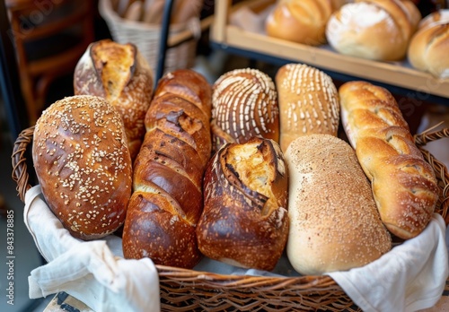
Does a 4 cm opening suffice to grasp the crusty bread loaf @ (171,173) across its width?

no

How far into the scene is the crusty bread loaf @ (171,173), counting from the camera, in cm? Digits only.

101.1

